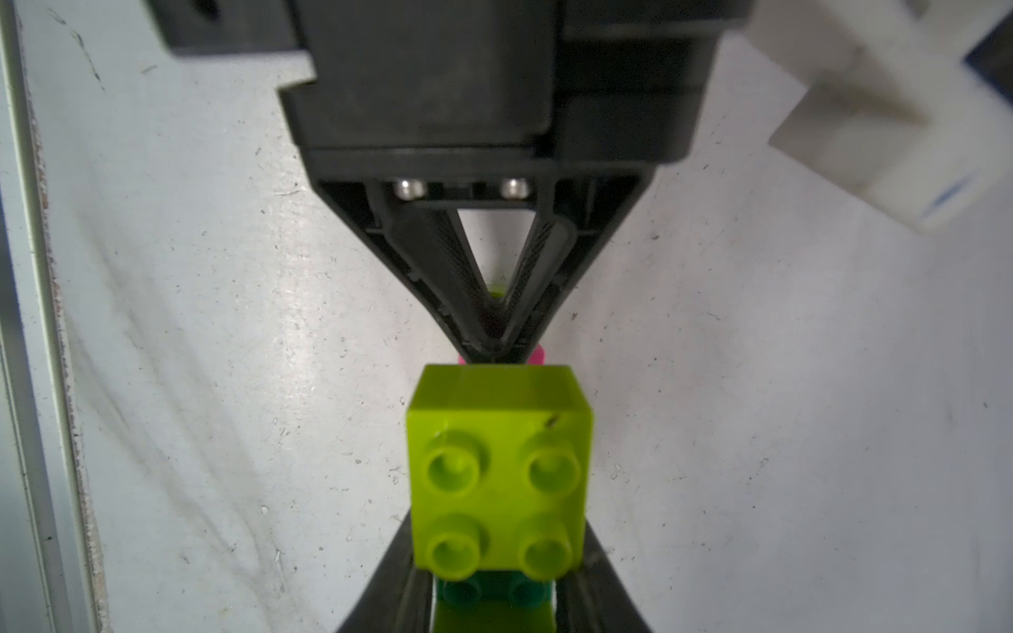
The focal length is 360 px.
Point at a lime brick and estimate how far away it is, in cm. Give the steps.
Location: (501, 423)
Opposite edges: (410, 472), (586, 472)
Apparent size = 586 - 410 = 176 px
True size ≈ 3.1 cm
Depth = focal length * true size / apparent size = 360 * 3.1 / 176 = 6.3 cm
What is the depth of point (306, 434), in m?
0.17
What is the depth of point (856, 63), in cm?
6.2
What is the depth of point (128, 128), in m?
0.13
